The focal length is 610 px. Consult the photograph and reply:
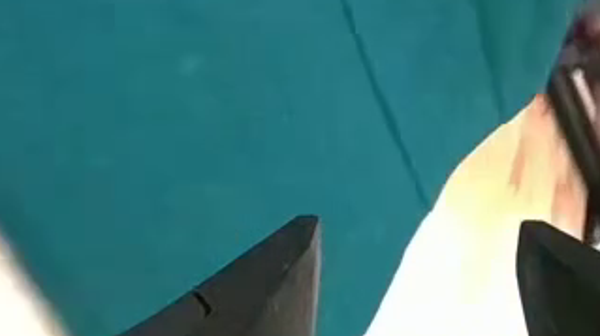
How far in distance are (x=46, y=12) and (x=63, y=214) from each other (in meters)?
0.07

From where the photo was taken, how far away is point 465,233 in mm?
442

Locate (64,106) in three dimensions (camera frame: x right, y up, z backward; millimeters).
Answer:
(-79, 21, -215)

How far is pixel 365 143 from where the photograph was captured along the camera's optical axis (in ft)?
1.16

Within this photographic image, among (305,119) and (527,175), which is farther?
(527,175)

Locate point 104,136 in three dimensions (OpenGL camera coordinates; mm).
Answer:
(-69, 12, -225)

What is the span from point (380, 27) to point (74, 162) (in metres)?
0.22

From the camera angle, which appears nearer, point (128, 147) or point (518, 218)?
point (128, 147)

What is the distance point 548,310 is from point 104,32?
0.19 metres

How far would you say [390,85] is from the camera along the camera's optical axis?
0.38 metres

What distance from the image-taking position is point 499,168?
519 millimetres

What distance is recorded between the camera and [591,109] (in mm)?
702

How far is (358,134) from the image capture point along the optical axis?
1.145 feet

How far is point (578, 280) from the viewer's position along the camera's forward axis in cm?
7.9

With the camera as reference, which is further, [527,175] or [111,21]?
[527,175]

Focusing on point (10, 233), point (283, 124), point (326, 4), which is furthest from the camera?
point (326, 4)

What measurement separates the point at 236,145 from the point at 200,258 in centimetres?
5.3

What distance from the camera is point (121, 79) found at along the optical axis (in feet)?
0.77

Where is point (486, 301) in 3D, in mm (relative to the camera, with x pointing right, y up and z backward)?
(141, -100, -452)

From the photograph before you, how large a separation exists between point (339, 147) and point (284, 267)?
0.25m

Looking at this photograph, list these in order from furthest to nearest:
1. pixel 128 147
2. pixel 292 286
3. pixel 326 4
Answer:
pixel 326 4, pixel 128 147, pixel 292 286

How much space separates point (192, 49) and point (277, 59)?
0.174 ft

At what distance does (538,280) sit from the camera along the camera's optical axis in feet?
0.30
